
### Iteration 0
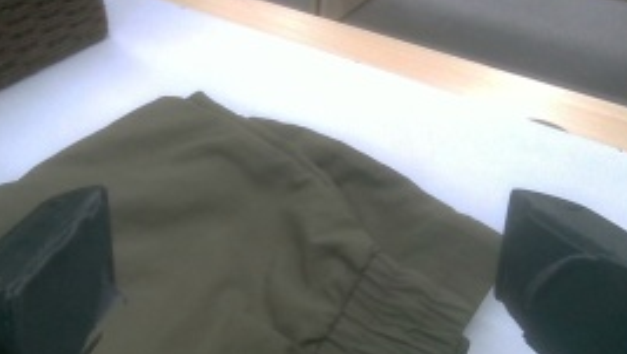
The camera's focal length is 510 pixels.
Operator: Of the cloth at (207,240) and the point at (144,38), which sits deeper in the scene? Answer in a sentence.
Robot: Checking the cloth at (207,240) against the point at (144,38), the farther from the camera turns out to be the point at (144,38).
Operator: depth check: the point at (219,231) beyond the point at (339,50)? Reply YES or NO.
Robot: NO

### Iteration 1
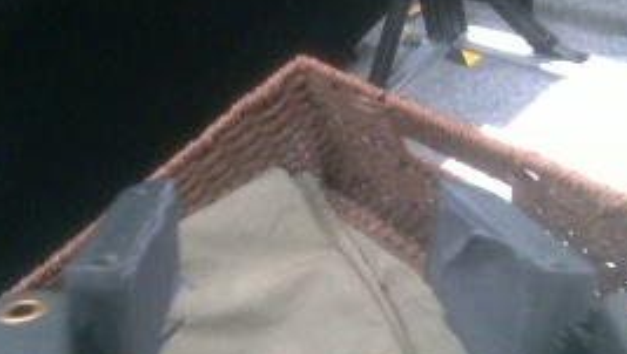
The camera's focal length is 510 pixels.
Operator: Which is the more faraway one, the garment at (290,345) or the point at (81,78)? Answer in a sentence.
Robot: Ranking the garment at (290,345) and the point at (81,78) by depth, the farther comes out as the point at (81,78).

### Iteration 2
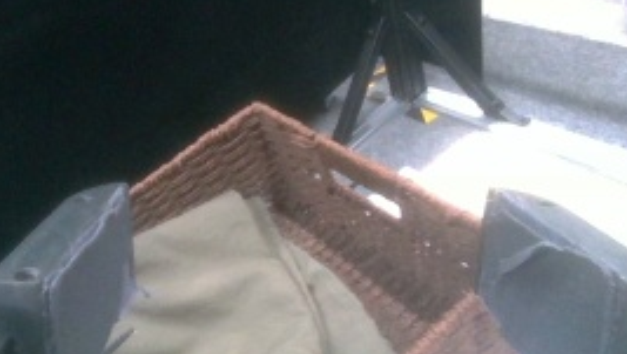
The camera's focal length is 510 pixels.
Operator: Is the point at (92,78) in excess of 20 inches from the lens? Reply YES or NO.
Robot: YES
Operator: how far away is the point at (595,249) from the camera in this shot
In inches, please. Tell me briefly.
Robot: The depth of the point at (595,249) is 3.0 inches.
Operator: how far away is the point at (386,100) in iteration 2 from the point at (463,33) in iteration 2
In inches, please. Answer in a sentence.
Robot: The vector from the point at (463,33) in iteration 2 to the point at (386,100) in iteration 2 has a length of 13.2 inches.
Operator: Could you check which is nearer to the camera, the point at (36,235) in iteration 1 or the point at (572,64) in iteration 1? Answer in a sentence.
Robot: Between the point at (36,235) in iteration 1 and the point at (572,64) in iteration 1, the lens is nearest to the point at (36,235) in iteration 1.
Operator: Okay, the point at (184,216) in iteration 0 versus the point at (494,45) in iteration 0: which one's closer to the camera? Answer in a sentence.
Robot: Of the point at (184,216) in iteration 0 and the point at (494,45) in iteration 0, the one in front from the camera's view is the point at (184,216) in iteration 0.
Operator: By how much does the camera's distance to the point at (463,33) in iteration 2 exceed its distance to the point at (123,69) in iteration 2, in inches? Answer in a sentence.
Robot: The point at (463,33) in iteration 2 sits deeper in the scene than the point at (123,69) in iteration 2, by 13.7 inches.
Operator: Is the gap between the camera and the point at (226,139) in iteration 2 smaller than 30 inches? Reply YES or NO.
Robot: YES
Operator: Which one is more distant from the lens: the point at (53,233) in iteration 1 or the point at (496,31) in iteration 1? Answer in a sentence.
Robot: Between the point at (53,233) in iteration 1 and the point at (496,31) in iteration 1, the more distant from the lens is the point at (496,31) in iteration 1.
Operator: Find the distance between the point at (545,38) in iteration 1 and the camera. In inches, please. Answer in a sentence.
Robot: The estimated depth of the point at (545,38) in iteration 1 from the camera is 52.2 inches.
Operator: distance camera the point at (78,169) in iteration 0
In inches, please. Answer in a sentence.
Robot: The picture puts the point at (78,169) in iteration 0 at a depth of 11.5 inches.
